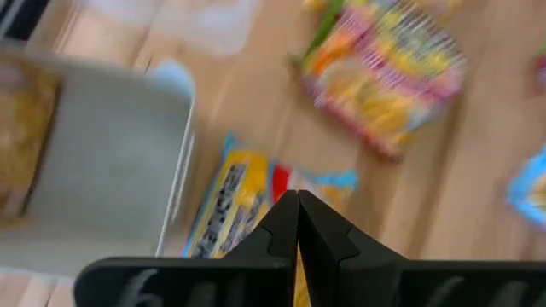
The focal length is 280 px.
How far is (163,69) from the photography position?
0.250m

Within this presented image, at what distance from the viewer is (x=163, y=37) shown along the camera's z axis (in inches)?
9.99

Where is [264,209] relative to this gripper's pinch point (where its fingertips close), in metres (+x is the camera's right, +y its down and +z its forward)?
(-0.018, 0.021, 0.096)

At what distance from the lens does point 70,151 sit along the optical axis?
0.235m

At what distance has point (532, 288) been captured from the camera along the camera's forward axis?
0.119 ft

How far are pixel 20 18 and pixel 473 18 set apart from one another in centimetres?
42.4

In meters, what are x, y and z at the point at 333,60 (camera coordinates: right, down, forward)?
(0.048, -0.077, 0.224)

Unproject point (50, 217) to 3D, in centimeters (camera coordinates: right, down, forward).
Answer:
(-18.7, 5.2, 22.8)

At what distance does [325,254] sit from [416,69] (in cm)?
20.5

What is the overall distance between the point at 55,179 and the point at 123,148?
0.060 meters

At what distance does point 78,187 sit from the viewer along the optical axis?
0.232 m

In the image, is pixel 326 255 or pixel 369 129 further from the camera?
pixel 369 129

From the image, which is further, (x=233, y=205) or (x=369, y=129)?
(x=369, y=129)

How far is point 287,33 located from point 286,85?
2.04 inches

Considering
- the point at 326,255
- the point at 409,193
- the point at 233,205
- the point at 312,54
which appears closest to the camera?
the point at 326,255

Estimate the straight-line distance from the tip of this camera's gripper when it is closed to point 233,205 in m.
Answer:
0.107

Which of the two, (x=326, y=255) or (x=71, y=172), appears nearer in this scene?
(x=326, y=255)

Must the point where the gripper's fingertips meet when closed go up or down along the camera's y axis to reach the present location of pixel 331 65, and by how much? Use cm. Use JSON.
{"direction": "up", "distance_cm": 9.3}

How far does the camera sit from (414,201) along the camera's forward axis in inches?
9.96

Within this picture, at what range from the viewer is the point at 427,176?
256 millimetres

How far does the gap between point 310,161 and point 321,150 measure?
0.014 m

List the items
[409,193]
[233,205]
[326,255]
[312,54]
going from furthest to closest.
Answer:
[409,193], [312,54], [233,205], [326,255]

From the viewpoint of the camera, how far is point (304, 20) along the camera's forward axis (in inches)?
10.44

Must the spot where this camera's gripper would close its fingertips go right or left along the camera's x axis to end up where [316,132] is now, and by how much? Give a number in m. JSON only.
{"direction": "right", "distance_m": 0.028}

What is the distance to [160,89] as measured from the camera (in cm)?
24.8

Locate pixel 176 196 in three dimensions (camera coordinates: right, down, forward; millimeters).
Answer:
(-85, 35, 238)

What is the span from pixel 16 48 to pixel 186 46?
0.142 metres
